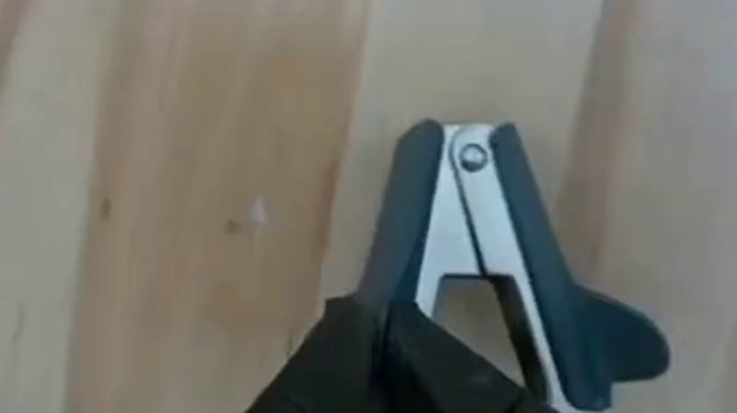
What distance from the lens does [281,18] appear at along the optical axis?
13.9 cm

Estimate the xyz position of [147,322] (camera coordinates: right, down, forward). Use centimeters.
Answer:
(-4.7, 2.4, 14.5)

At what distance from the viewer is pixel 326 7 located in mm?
141

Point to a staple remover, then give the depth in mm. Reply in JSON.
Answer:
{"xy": [506, 261], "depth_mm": 129}

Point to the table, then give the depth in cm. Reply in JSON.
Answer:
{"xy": [1, 204], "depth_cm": 13.3}

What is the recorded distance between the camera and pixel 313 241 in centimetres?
15.1

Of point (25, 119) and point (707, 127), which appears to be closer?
point (25, 119)

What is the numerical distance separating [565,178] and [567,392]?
0.176ft

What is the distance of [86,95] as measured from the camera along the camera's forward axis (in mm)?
133

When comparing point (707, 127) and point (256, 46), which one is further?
point (707, 127)

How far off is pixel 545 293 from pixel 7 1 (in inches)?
4.41

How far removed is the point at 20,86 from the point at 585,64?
116 mm

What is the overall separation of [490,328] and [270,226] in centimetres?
5.5

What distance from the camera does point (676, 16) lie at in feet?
0.526

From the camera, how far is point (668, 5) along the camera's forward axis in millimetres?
159

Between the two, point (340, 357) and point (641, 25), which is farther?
point (641, 25)

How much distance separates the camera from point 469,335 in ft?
0.531

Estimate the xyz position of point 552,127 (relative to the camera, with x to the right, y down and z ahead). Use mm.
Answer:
(40, -17, 159)

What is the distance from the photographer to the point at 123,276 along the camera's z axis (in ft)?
0.466
